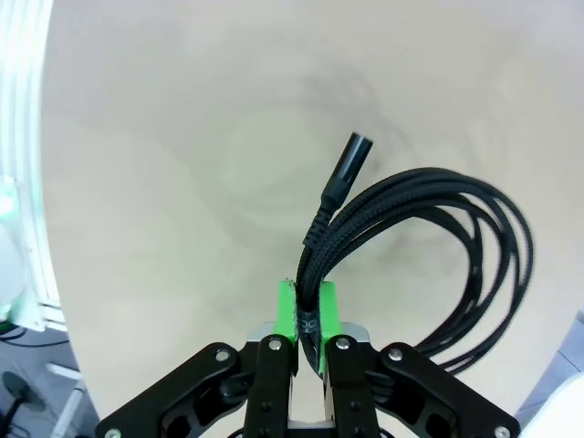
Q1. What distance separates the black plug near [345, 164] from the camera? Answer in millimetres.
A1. 134 mm

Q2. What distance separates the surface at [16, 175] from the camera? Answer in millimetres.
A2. 330 mm

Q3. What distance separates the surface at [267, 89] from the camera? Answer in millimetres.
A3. 196 mm

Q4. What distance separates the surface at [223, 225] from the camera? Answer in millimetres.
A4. 226 mm

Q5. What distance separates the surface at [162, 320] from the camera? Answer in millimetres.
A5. 252 mm

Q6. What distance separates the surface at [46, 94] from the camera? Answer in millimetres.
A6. 178 mm

